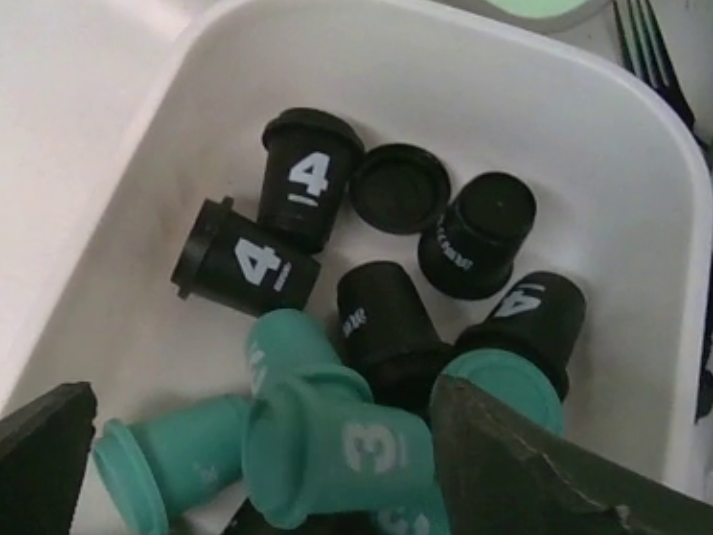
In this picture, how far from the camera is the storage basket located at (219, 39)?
0.23m
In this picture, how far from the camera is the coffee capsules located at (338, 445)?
0.18m
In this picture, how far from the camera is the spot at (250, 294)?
0.23m
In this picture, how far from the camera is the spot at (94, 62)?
0.29m
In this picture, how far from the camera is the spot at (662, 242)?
0.23m
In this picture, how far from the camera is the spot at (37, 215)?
0.26m
